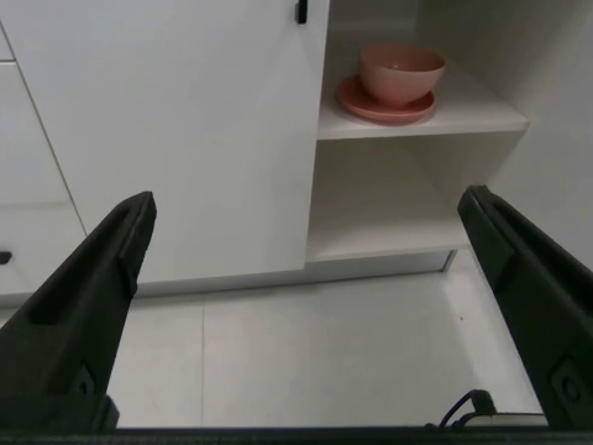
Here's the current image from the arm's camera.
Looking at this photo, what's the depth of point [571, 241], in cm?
About 65 centimetres.

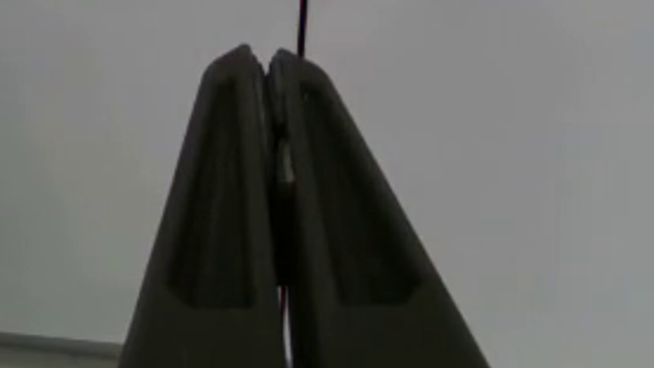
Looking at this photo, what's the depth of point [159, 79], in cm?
About 47 centimetres.

